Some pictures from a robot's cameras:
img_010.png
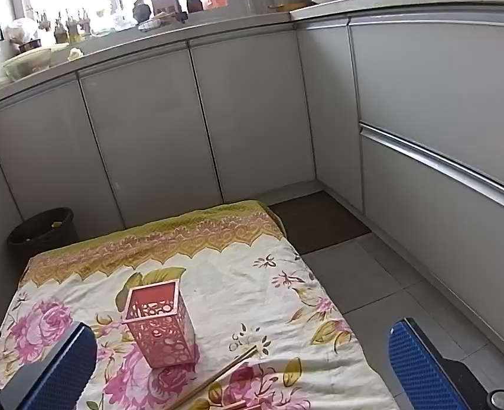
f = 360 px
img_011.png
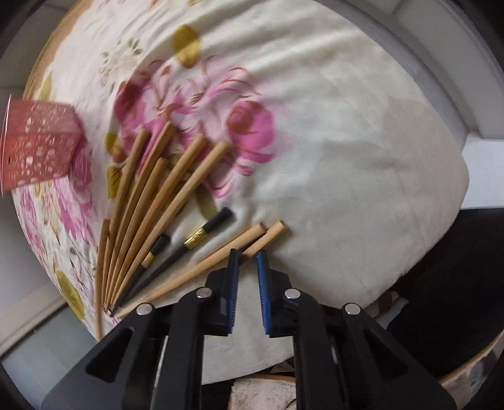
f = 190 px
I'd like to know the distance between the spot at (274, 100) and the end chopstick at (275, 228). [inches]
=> approximately 3.1 in
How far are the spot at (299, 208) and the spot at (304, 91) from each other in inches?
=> approximately 2.9 in
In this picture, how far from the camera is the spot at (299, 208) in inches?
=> approximately 4.7 in
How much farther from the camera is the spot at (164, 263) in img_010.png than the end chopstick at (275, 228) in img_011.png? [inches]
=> 24.0 in
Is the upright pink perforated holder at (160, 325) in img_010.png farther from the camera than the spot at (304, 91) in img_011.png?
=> yes
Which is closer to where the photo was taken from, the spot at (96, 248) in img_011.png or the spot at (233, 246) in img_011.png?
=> the spot at (233, 246) in img_011.png
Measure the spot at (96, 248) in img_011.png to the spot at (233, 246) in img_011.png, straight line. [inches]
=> approximately 6.6 in
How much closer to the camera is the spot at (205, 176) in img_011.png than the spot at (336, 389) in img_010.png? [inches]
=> 10.9 in
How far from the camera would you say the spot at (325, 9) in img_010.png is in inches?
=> approximately 38.6 in
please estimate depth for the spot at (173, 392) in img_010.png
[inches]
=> approximately 17.3 in
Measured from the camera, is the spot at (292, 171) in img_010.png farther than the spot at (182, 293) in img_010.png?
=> yes
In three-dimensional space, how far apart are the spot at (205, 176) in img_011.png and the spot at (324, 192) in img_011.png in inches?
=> approximately 3.0 in
